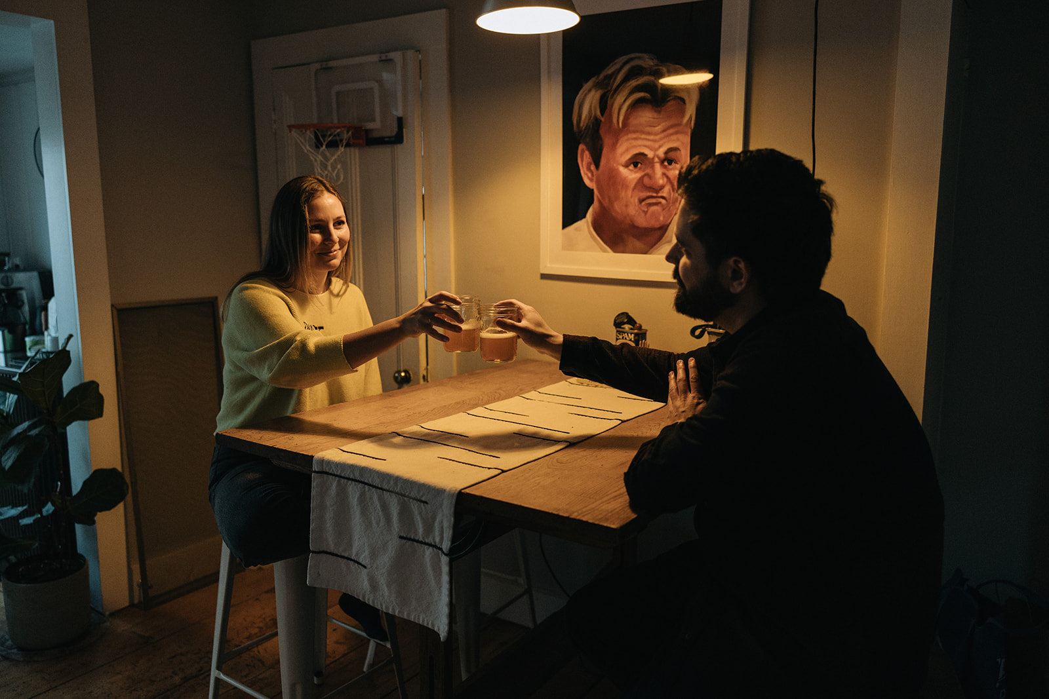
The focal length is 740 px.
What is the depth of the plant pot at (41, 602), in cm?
250.4
